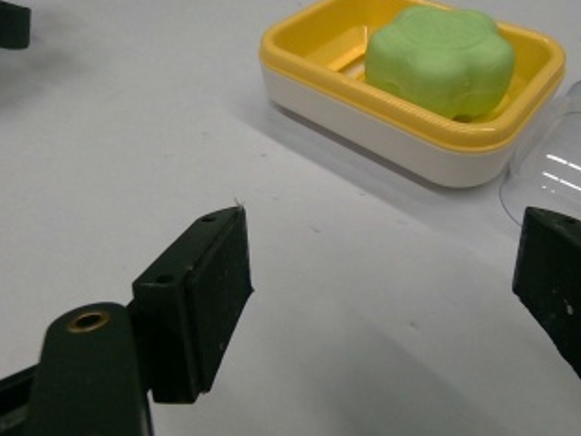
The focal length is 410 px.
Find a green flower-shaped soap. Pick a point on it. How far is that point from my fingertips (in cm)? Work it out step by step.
Where the fingertips would meet: pixel (379, 241), depth ~ 11.2 cm
Green flower-shaped soap: pixel (438, 58), depth ~ 16.3 cm
Forward = object depth - fingertip depth = 16.3 - 11.2 = 5.1 cm
Right of the fingertips ~ 2.8 cm
Down from the fingertips ~ -7.1 cm
Distance = sqrt(forward**2 + right**2 + down**2) = sqrt(5.1**2 + 2.8**2 + (-7.1)**2) = 9.2 cm
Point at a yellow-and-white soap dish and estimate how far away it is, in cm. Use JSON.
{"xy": [364, 116], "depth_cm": 17.0}
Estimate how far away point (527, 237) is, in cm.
9.3
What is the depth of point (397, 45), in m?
0.172
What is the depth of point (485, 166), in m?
0.158
